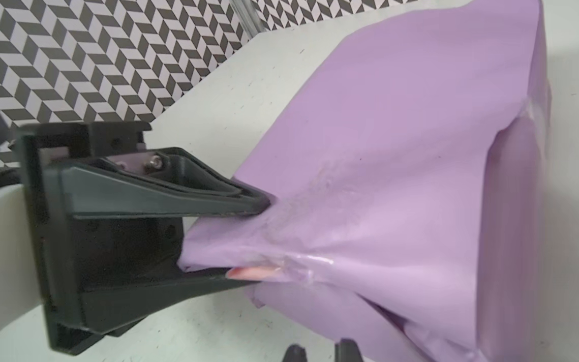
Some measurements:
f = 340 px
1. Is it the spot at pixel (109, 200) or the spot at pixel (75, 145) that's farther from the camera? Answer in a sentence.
The spot at pixel (75, 145) is farther.
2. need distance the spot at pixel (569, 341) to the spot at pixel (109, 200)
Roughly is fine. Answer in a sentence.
That's roughly 8 in.
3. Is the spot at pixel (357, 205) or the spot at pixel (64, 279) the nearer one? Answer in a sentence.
The spot at pixel (357, 205) is closer.
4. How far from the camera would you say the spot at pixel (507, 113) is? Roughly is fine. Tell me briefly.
Maybe 4 in.
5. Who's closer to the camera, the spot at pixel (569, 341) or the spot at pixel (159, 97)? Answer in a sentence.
That would be the spot at pixel (569, 341).
